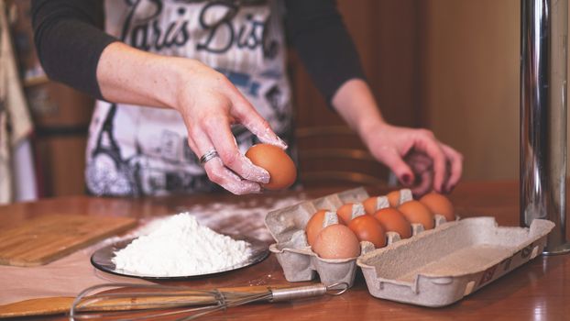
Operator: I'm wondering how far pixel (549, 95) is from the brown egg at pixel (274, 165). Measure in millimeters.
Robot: Just about 307 millimeters.
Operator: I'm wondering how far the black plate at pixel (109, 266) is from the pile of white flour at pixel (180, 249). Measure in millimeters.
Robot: Just about 78 millimeters.
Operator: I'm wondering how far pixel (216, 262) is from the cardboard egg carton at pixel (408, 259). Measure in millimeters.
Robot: Just about 200 millimeters.
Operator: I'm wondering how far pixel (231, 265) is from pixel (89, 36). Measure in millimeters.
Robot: Just about 379 millimeters.
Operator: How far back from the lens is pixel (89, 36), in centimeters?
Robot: Close to 119.2 centimeters.
